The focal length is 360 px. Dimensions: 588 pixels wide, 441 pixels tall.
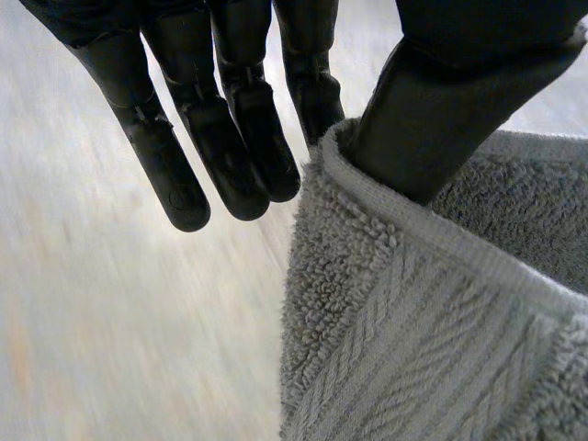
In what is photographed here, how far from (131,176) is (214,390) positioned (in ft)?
1.052

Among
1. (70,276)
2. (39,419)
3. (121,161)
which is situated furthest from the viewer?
(121,161)

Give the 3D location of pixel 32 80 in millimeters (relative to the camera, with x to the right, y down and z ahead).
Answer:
(-420, -230, 573)

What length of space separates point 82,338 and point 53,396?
0.214 ft

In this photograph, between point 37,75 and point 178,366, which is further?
point 37,75

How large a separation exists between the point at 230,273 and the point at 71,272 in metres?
0.203

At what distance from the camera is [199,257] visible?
49.9 cm

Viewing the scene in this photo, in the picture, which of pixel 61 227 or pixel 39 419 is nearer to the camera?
pixel 39 419

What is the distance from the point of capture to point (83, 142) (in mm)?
540

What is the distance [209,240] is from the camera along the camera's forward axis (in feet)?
1.675

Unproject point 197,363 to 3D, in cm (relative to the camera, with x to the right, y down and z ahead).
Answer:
(-12.1, 17.4, 44.8)

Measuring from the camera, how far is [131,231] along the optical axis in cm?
49.7

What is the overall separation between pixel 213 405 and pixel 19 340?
0.240 metres

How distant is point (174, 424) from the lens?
0.412m

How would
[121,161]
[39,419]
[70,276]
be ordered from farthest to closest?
[121,161] > [70,276] > [39,419]

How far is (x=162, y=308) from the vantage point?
0.466m

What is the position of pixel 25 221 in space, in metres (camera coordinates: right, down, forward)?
(-0.361, -0.002, 0.478)

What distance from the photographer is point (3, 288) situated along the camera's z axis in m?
0.439

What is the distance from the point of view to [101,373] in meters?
0.424

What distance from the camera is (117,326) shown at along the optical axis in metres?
0.448

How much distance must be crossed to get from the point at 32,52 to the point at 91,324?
47.4 centimetres

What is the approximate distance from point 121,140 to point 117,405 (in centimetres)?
37.0

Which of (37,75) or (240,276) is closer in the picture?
(240,276)
